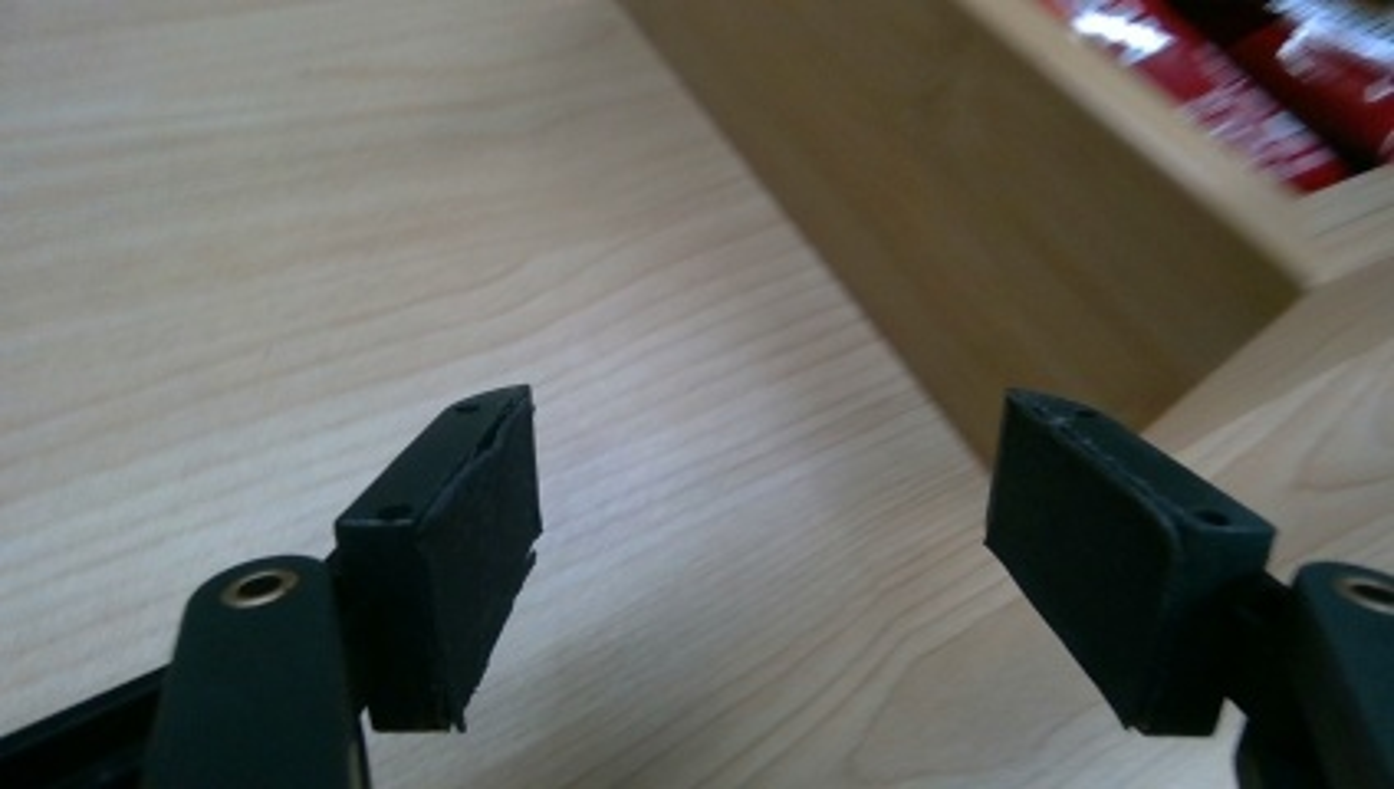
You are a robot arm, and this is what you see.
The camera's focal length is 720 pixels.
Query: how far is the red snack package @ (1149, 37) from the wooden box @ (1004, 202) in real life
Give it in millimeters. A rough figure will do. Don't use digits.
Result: Thirty-four millimetres.
